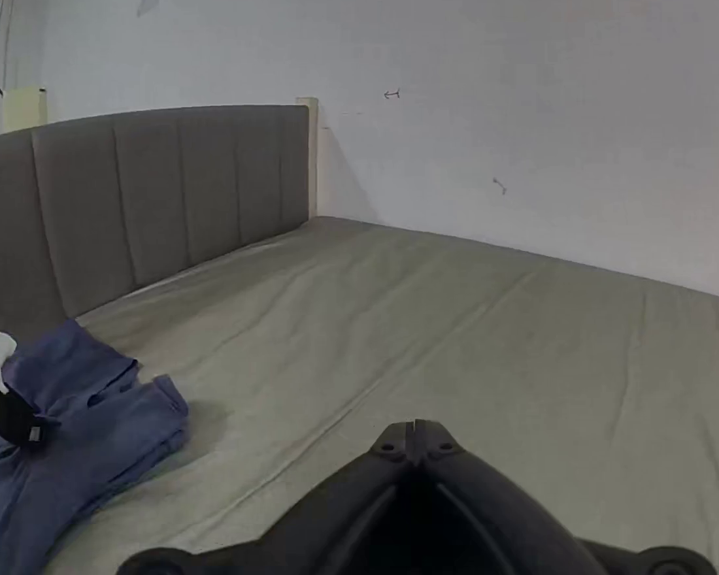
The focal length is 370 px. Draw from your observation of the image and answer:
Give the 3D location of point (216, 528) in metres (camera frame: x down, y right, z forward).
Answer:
(0.212, -0.134, 0.274)

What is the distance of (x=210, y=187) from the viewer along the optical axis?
0.811 meters

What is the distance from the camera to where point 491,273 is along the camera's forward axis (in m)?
0.782

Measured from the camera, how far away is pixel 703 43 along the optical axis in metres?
0.485

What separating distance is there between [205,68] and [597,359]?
1.606m

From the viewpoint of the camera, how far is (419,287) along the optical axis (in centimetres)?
71.5

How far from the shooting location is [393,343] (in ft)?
1.779

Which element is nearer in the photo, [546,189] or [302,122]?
[546,189]

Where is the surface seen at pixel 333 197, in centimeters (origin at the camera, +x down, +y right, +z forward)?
(-29.3, -9.0, 118.7)

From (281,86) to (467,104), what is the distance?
641mm

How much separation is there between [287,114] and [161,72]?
3.210 ft

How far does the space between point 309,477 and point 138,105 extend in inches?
77.54

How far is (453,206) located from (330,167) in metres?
0.421

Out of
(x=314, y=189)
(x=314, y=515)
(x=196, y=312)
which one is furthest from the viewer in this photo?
(x=314, y=189)

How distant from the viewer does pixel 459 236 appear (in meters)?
1.027

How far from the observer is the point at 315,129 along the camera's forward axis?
1.110 m

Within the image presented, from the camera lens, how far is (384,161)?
105.5cm

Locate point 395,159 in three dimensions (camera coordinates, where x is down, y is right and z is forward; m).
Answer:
(-0.373, 0.100, 1.033)

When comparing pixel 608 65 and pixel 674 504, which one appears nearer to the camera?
pixel 674 504

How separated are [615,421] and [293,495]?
379 millimetres

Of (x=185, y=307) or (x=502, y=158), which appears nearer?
(x=185, y=307)

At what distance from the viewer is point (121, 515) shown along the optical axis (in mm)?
269

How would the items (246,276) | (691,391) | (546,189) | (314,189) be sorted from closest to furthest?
1. (691,391)
2. (246,276)
3. (546,189)
4. (314,189)
